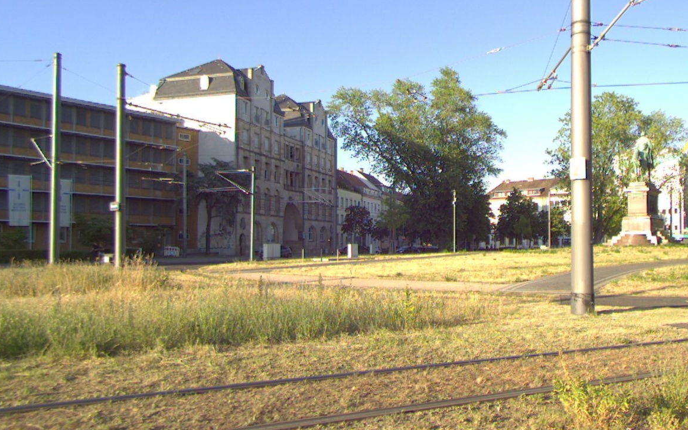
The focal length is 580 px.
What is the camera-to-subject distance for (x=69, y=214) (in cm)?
6525

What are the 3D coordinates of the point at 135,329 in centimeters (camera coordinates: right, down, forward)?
(-280, 149, 805)

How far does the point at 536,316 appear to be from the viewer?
34.9 feet

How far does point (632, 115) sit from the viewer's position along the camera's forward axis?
7744cm

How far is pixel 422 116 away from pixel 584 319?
54.6 metres

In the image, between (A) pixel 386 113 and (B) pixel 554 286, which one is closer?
(B) pixel 554 286

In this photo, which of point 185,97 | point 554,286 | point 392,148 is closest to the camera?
point 554,286

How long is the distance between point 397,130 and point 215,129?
24671mm

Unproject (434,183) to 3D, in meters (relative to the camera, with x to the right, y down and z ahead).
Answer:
(10.53, -3.45, 66.26)

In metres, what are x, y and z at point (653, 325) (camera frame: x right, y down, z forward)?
(5.38, 1.84, 9.70)

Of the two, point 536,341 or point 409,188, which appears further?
point 409,188

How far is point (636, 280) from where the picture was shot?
18520 millimetres

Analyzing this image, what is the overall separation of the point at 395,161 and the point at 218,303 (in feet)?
188

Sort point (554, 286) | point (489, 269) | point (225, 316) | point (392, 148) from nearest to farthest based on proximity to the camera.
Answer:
point (225, 316) → point (554, 286) → point (489, 269) → point (392, 148)

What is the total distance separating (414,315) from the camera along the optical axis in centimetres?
1014

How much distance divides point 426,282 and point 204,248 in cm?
5781

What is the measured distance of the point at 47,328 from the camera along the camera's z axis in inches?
312

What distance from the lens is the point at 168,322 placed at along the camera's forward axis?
29.8 feet

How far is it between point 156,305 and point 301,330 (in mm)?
2465

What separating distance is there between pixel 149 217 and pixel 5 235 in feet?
69.9

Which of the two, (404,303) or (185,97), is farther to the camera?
(185,97)

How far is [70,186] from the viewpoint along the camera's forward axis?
63.8 m

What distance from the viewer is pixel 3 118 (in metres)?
60.3
